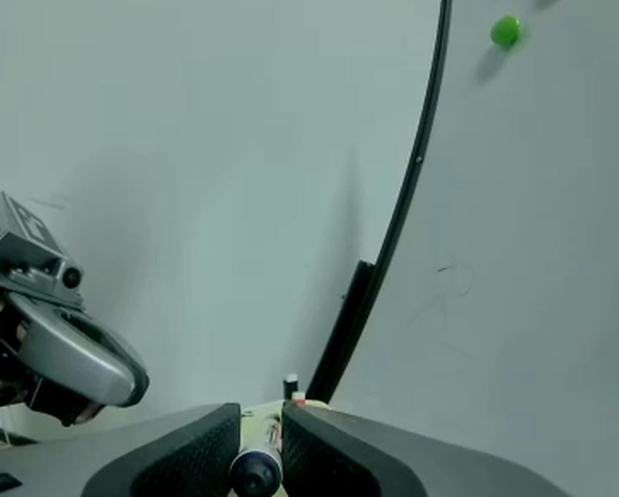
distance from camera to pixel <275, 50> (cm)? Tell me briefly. Relative to the camera, pixel <275, 50> sits at a depth of 57.1 cm.
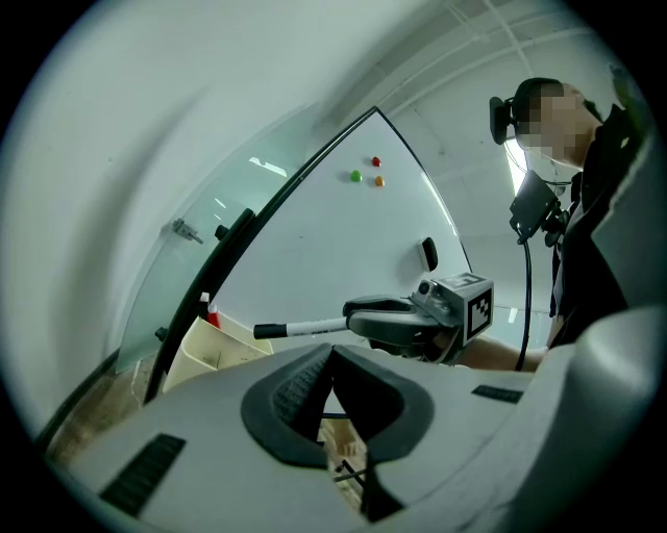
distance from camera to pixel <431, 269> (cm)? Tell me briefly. Relative to the camera, pixel <431, 269> sits at a depth of 46.1 cm.
